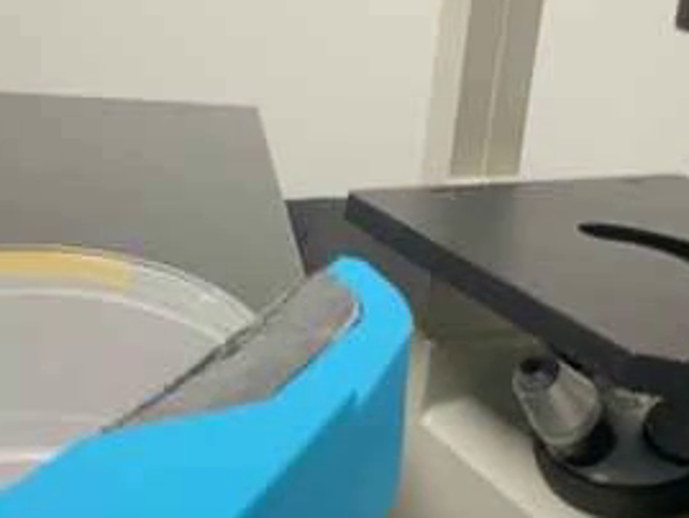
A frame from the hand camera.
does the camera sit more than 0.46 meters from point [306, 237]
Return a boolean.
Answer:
True
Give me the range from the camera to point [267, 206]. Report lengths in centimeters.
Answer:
48.5 centimeters
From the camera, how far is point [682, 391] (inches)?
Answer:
11.8 inches
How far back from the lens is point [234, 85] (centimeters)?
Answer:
109.2 centimeters
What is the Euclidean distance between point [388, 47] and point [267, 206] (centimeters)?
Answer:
64.2 centimeters
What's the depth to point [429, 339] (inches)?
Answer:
17.7 inches
